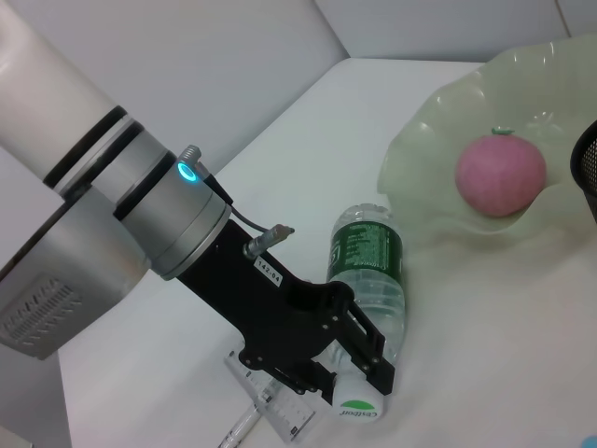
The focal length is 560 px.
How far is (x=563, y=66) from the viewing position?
0.48 meters

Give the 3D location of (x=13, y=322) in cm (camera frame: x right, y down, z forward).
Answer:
(-13.7, 4.6, 26.9)

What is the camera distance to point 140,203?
284 millimetres

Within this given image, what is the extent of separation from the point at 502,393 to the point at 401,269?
0.14 metres

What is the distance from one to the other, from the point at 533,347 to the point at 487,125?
0.23 m

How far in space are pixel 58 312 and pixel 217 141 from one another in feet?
2.07

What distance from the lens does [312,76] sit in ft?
2.92

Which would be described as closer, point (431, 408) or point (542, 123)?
point (431, 408)

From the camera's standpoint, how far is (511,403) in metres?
0.33

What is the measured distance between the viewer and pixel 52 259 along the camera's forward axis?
0.822 feet

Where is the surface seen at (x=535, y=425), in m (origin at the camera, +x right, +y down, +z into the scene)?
(0.128, 0.111, 0.316)

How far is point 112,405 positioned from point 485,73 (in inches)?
18.92

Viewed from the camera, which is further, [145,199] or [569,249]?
[569,249]

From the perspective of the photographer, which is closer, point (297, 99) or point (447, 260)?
point (447, 260)

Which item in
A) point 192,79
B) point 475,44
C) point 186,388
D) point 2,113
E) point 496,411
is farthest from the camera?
point 192,79

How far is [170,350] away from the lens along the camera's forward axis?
587 mm

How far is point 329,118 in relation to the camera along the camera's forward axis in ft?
2.51

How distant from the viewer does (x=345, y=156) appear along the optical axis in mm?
664

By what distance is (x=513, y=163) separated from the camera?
0.40m

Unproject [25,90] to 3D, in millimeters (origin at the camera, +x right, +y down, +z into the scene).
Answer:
(-128, -62, 261)

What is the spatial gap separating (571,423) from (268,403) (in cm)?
21.4

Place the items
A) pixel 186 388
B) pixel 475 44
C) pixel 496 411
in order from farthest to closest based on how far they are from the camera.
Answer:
pixel 475 44, pixel 186 388, pixel 496 411

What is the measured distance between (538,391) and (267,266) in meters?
0.17
